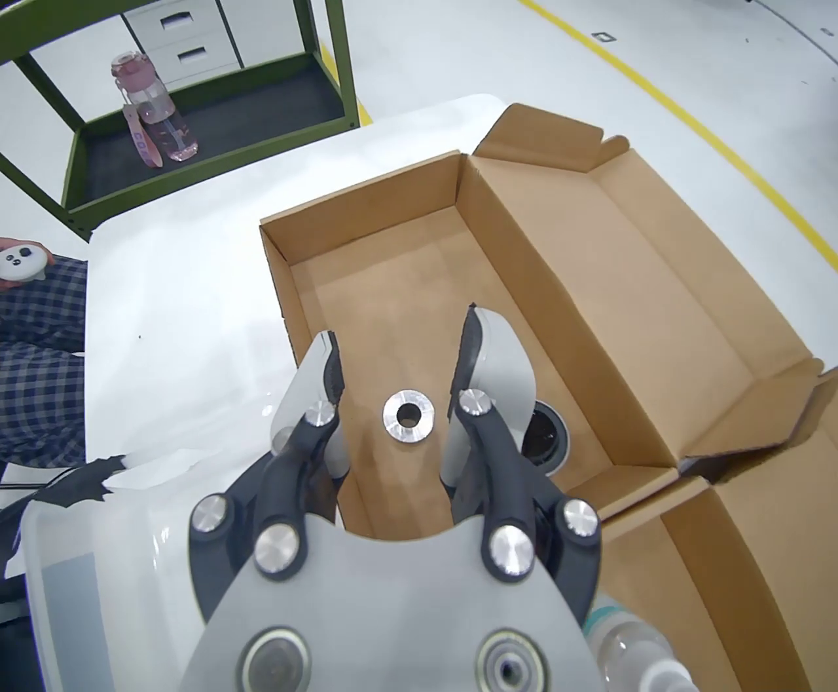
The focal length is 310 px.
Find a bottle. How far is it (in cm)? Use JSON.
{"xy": [135, 75], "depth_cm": 55.7}
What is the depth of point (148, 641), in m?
0.219
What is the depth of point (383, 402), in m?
0.284
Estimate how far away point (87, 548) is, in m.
0.241
